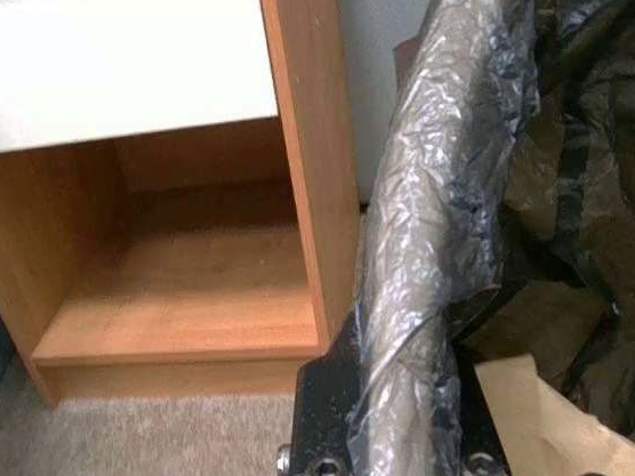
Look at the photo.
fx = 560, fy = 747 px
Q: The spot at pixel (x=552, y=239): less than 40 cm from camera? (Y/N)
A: Y
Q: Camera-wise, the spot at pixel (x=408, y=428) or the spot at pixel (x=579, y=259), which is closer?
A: spot at pixel (x=408, y=428)
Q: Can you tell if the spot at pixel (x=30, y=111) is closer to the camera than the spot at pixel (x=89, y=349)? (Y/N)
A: Y
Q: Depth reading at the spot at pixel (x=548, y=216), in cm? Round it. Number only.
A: 20
